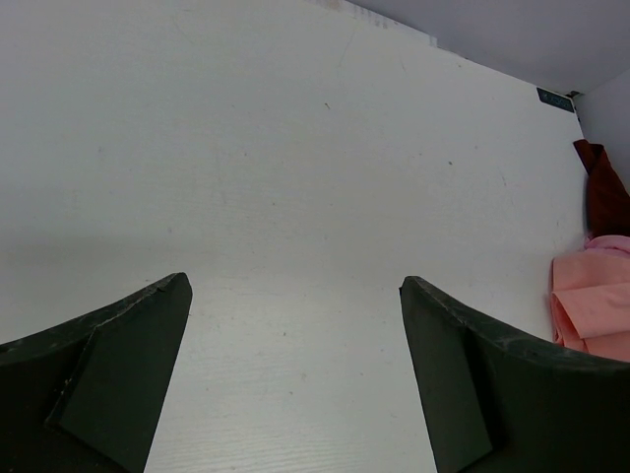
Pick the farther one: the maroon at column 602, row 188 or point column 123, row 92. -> The maroon at column 602, row 188
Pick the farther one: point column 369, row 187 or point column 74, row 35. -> Point column 369, row 187
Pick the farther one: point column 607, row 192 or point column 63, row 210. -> Point column 607, row 192
